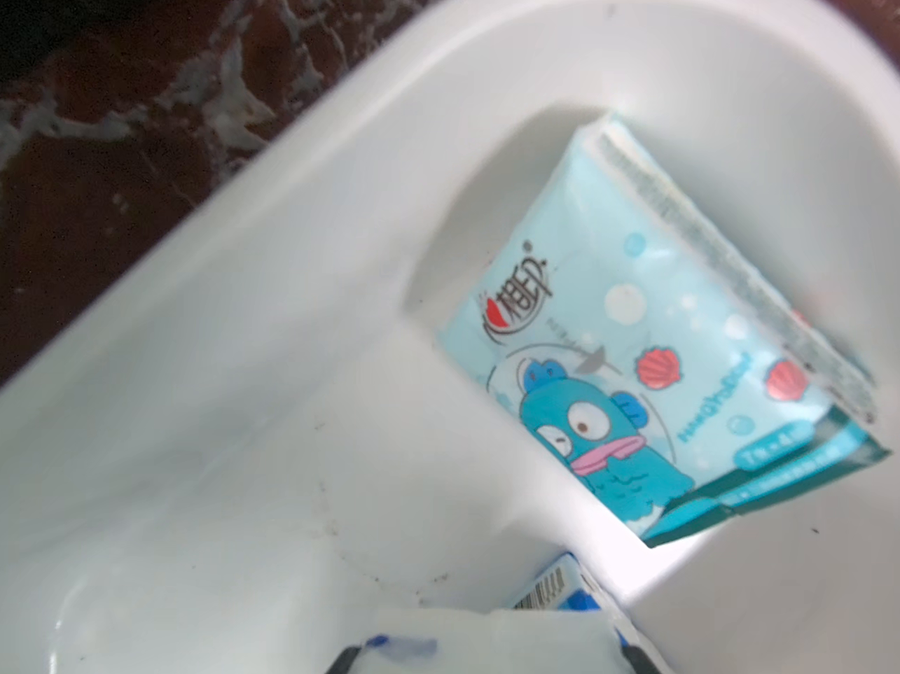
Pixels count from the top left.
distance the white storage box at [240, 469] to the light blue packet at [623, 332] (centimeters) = 11.0
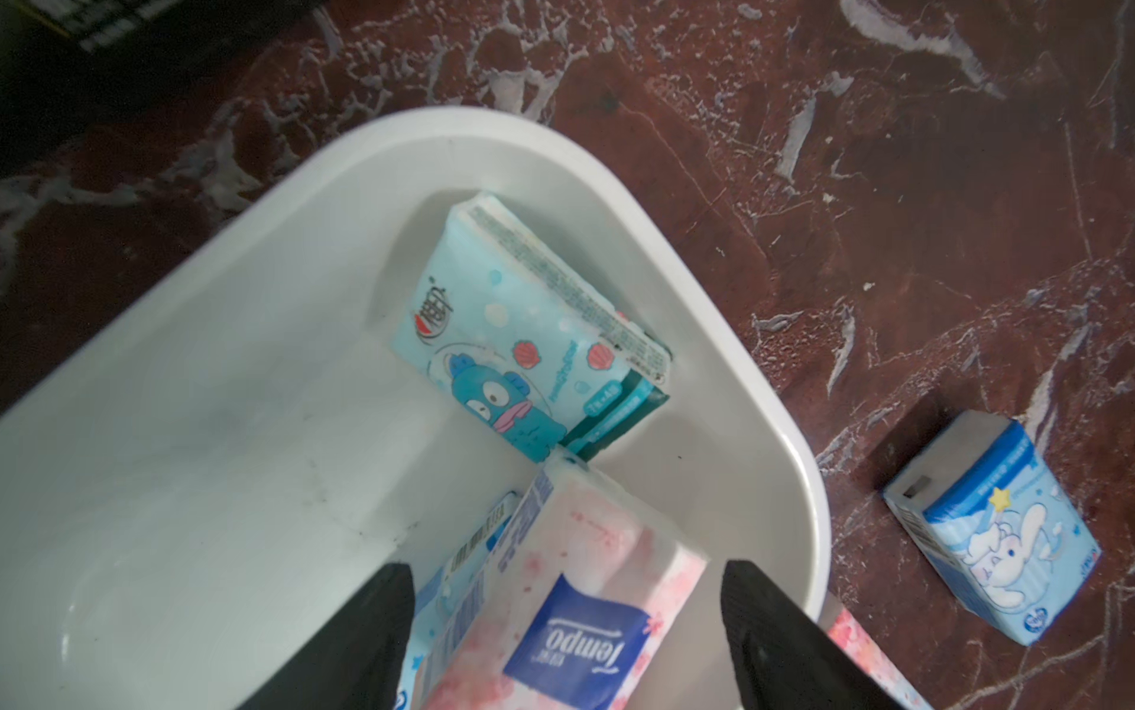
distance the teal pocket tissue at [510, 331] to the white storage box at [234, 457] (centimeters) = 11.5
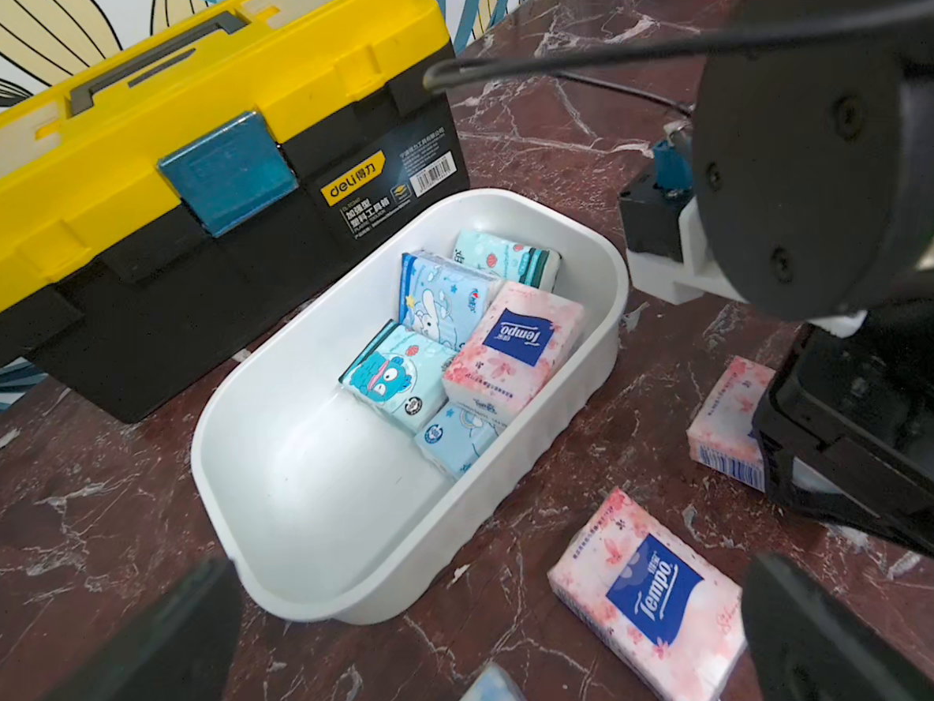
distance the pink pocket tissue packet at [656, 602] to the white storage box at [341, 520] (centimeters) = 17.9
